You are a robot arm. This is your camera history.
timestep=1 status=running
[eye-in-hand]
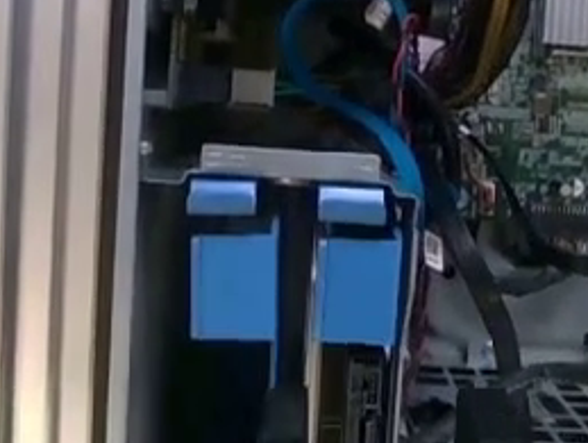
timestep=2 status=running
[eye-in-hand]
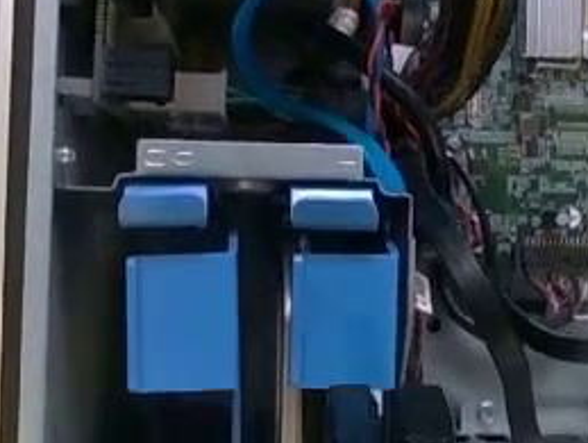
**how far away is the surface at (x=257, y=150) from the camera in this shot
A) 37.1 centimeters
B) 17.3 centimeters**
B) 17.3 centimeters

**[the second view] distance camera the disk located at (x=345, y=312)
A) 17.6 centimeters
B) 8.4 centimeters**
A) 17.6 centimeters

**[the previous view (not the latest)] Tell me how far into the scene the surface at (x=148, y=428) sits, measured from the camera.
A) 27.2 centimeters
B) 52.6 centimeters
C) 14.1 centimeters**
A) 27.2 centimeters

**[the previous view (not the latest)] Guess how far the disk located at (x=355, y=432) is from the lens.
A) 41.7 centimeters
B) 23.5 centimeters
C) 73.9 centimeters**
B) 23.5 centimeters

